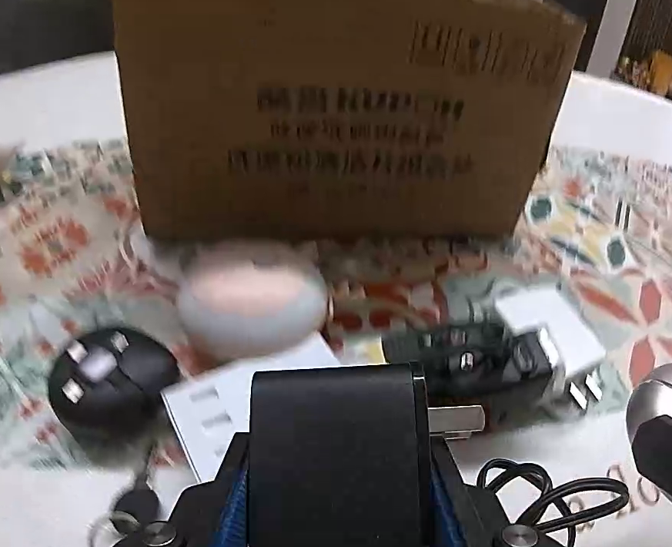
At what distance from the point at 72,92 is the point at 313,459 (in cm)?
53.3

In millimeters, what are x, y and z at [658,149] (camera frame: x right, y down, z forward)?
(416, -174, 499)

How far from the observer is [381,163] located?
0.244 m

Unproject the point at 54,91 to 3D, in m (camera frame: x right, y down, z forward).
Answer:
(-0.333, -0.228, 0.465)

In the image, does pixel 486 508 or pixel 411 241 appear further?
pixel 411 241

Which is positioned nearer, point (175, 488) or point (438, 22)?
point (175, 488)

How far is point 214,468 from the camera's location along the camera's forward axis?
15.8 centimetres

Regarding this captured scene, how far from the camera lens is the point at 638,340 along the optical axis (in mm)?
247

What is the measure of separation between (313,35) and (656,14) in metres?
2.987

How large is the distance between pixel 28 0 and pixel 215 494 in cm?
81.7

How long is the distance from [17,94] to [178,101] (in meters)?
0.444

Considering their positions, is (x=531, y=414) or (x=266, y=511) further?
(x=531, y=414)

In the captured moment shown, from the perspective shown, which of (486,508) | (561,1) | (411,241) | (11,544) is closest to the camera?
(486,508)

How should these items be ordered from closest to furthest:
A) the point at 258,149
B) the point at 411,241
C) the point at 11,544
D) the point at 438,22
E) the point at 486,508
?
the point at 486,508, the point at 11,544, the point at 438,22, the point at 258,149, the point at 411,241

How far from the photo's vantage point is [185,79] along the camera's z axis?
19.8 cm

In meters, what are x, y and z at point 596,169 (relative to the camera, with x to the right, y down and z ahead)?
(0.253, -0.108, 0.407)

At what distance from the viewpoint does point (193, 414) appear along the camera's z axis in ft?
0.569

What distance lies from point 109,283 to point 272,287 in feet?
0.349

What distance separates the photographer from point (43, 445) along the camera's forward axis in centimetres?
16.9

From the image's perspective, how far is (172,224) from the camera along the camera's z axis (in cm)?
25.6

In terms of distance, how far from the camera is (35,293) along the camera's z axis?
23.3cm

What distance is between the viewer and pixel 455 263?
27.7 centimetres

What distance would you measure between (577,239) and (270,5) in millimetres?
260
